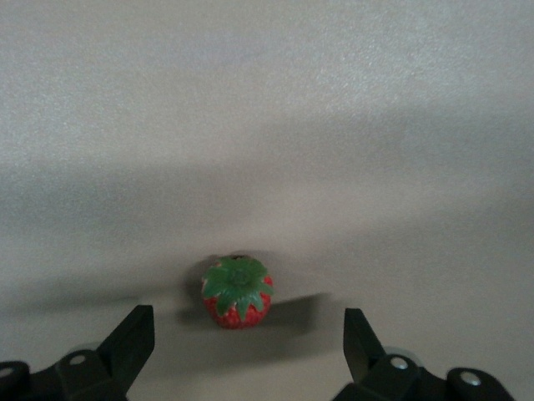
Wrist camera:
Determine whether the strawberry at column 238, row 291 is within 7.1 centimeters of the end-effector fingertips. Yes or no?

yes

